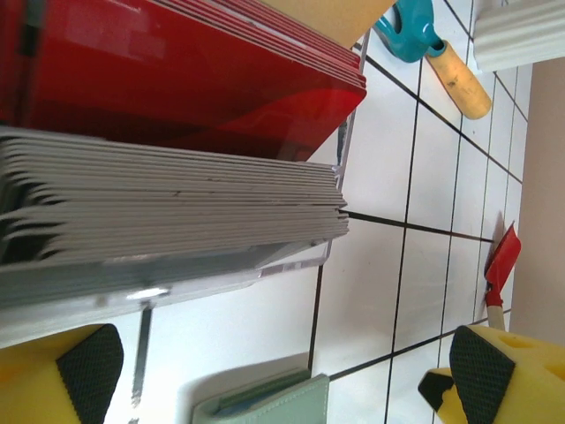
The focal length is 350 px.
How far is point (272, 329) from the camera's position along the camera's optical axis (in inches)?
6.84

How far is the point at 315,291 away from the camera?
0.643 ft

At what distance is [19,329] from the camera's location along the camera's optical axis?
0.330 feet

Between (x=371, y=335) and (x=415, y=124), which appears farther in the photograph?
(x=415, y=124)

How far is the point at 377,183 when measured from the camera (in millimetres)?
237

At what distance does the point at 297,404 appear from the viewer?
171 millimetres

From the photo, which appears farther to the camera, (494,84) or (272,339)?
(494,84)

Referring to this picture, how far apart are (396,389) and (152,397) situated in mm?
214

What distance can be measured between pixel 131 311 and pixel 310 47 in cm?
10.4

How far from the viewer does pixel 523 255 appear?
576mm

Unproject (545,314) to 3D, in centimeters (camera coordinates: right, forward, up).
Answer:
(42.1, 55.0, -16.0)

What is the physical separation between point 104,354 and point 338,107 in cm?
9.5

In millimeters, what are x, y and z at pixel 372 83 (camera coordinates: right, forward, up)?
(60, 226, 85)

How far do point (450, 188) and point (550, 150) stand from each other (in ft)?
1.235

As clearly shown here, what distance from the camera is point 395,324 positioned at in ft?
0.878

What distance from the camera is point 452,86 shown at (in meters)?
0.296

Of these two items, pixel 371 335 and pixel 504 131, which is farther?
pixel 504 131
